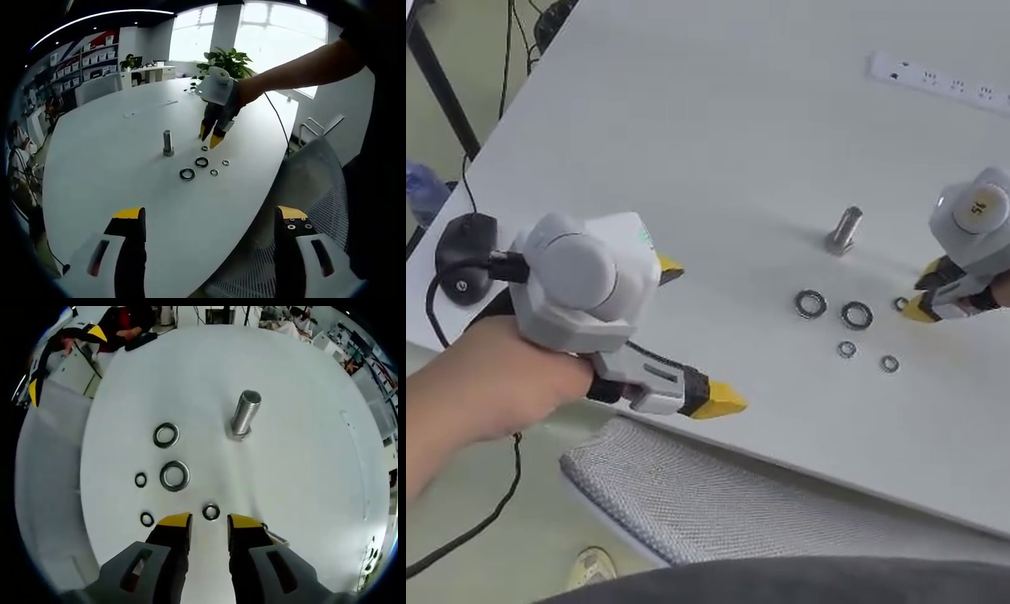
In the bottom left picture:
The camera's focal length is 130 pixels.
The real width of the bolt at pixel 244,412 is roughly 0.018 metres.
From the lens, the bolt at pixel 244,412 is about 0.111 metres away.
